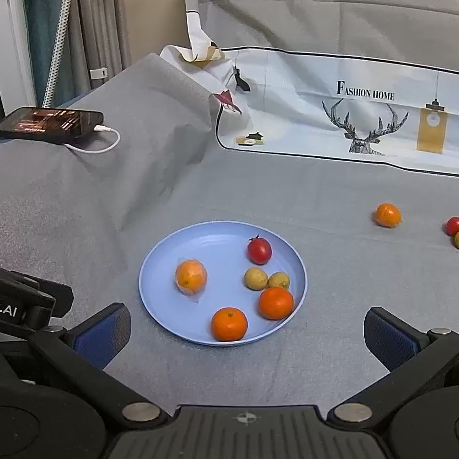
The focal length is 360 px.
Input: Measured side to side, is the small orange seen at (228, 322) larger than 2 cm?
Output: Yes.
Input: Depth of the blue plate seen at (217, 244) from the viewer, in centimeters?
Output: 48.3
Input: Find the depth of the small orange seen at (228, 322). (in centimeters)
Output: 35.7
